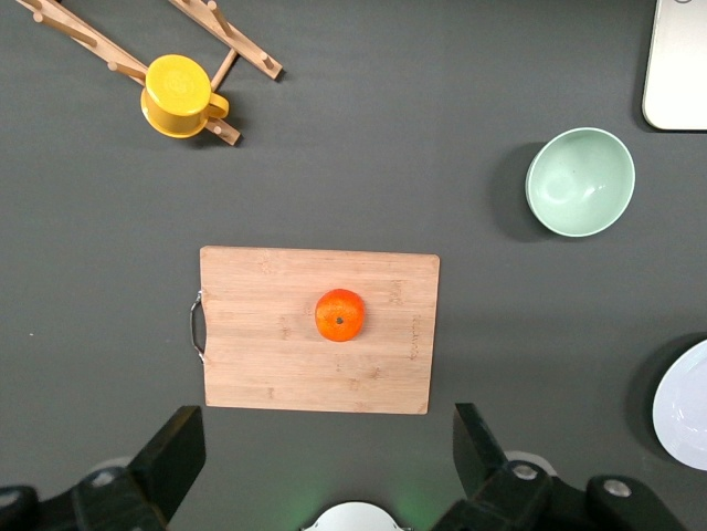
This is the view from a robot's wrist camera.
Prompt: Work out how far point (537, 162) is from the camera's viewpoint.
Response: The distance from the camera to point (537, 162) is 54.3 cm.

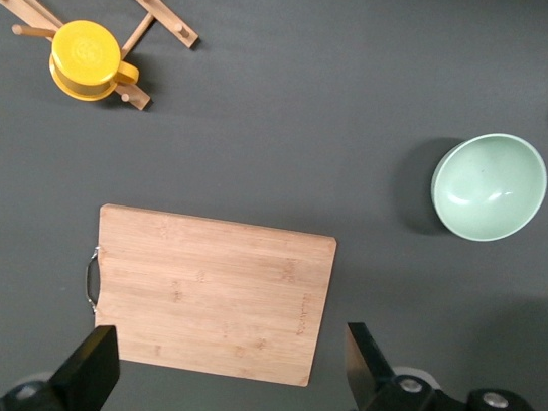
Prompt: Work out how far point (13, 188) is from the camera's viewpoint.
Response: The distance from the camera to point (13, 188) is 53.6 cm.

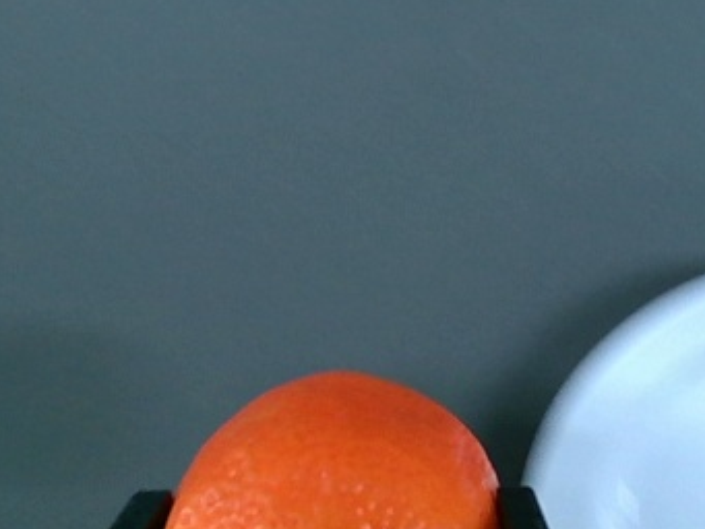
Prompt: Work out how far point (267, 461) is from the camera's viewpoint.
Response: The distance from the camera to point (267, 461) is 14.1 cm.

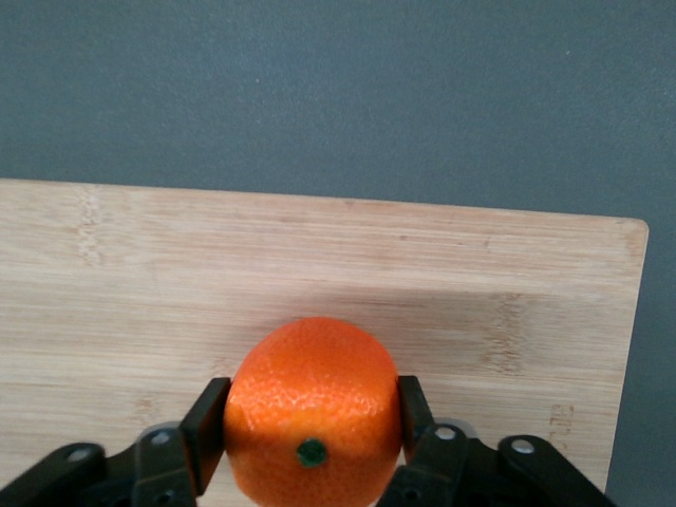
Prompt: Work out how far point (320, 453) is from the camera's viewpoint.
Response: The distance from the camera to point (320, 453) is 12.3 cm.

